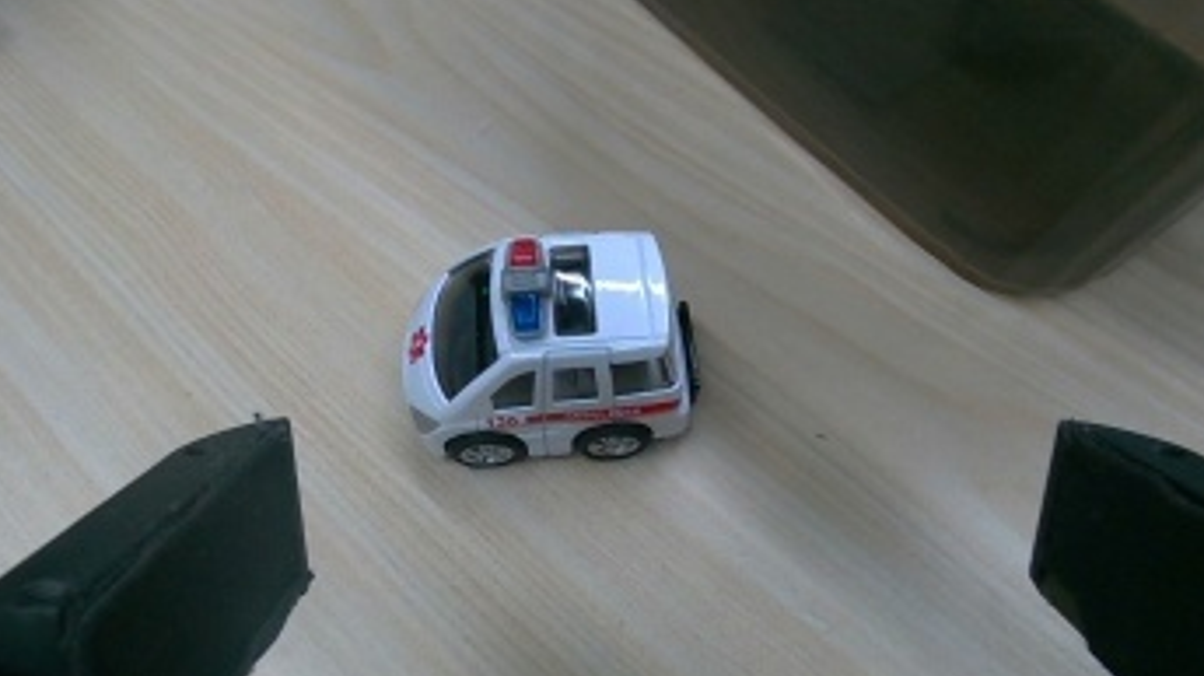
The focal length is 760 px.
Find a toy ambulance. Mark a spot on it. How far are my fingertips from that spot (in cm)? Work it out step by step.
Where the fingertips would meet: pixel (660, 436), depth ≈ 11.2 cm
Toy ambulance: pixel (554, 348), depth ≈ 14.5 cm
Forward = object depth - fingertip depth = 14.5 - 11.2 = 3.3 cm
Right of the fingertips ≈ -1.7 cm
Down from the fingertips ≈ -1.5 cm
Distance = sqrt(forward^2 + right^2 + down^2) = sqrt(3.3^2 + (-1.7)^2 + (-1.5)^2) = 4.0 cm
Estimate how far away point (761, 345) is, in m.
0.189
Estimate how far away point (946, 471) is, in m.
0.175
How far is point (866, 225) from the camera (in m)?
0.206
